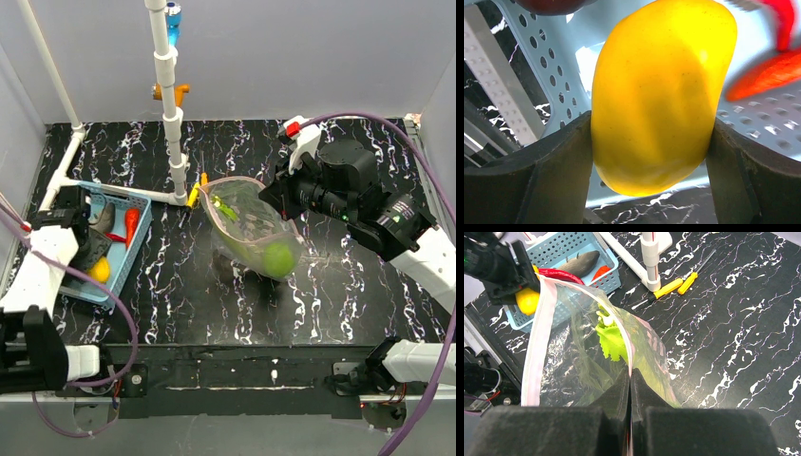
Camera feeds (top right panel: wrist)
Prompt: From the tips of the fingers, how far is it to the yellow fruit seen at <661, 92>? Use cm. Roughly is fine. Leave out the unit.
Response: 5

